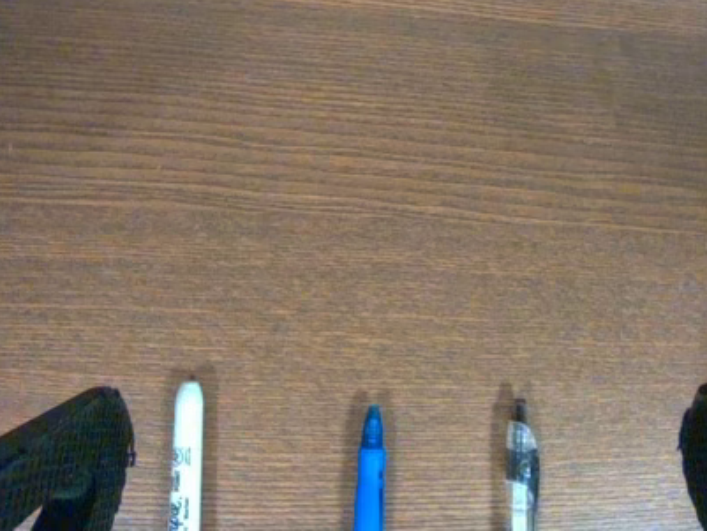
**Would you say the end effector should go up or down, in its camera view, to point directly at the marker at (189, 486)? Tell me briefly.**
Down, in its own frame.

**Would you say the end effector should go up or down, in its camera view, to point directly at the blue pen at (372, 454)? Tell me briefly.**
Down, in its own frame.

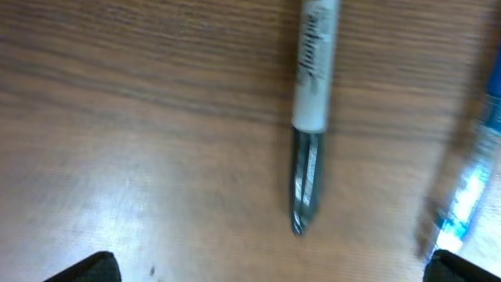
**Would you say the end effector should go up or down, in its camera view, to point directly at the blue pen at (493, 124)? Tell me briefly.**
Up, in its own frame.

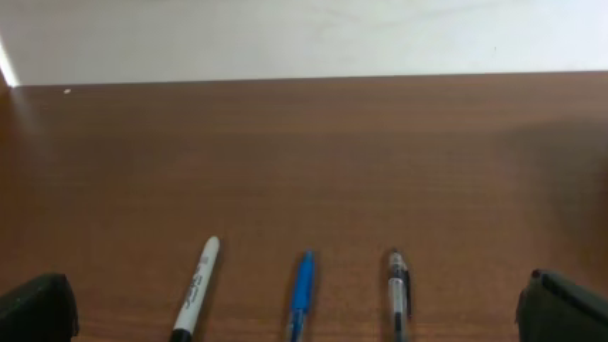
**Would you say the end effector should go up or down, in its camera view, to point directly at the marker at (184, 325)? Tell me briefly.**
Down, in its own frame.

